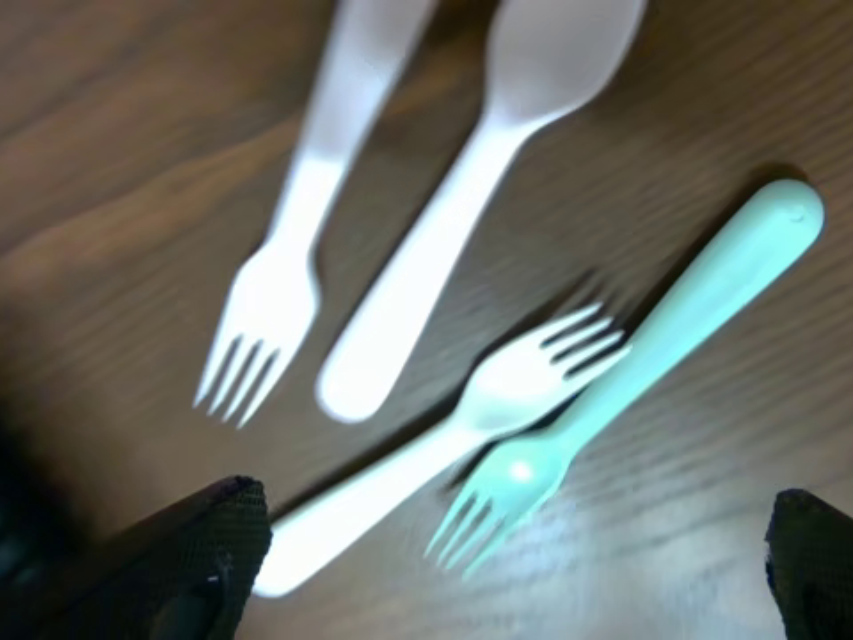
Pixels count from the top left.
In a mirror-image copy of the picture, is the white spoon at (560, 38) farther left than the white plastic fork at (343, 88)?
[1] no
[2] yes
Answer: [2]
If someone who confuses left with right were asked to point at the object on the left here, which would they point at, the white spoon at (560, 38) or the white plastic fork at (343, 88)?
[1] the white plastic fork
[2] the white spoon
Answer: [2]
